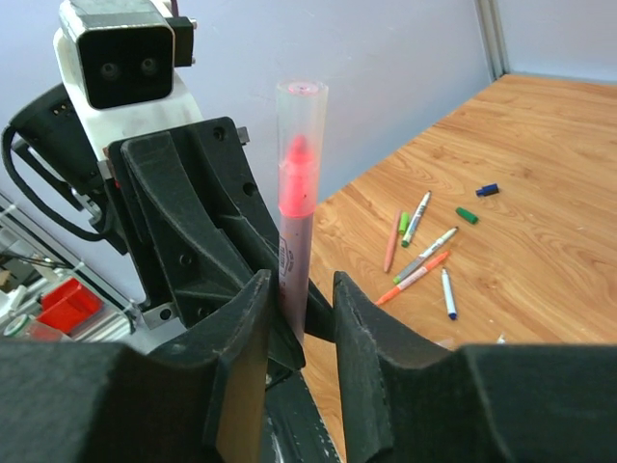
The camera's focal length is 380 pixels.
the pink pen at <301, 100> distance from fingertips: 0.08 metres
